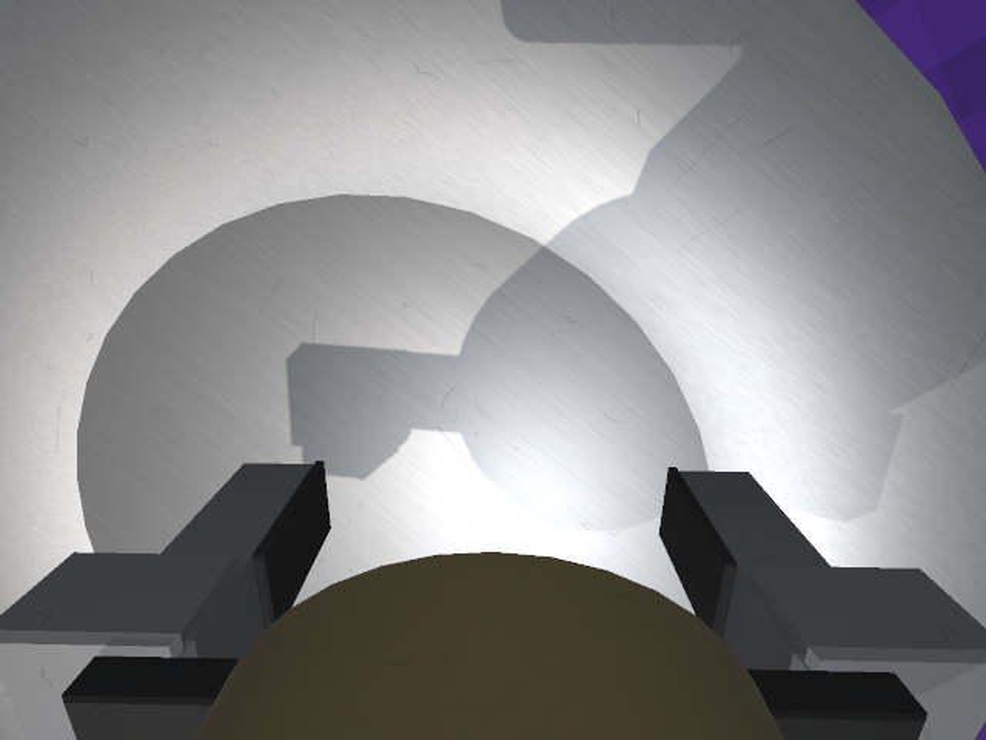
State whether the surface at (637, 56) appears left or right of the gripper.

right

Self-check: in my camera frame, up or down to aim at the plate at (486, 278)?

up

Need depth of the plate from the camera.

roughly 0.107 m

Along the gripper's forward direction, how far do the fingertips have left to the surface at (563, 278)?

roughly 0.013 m

How should the TCP move, along its own three axes, to reach the surface at (496, 544)?

0.000 m right; 0.019 m down; 0.009 m forward

need to line up on the surface at (563, 278), how much each way

0.014 m right; 0.043 m up

Find the gripper-frame vertical offset from the pointing axis to the surface at (637, 56).

0.081 m up

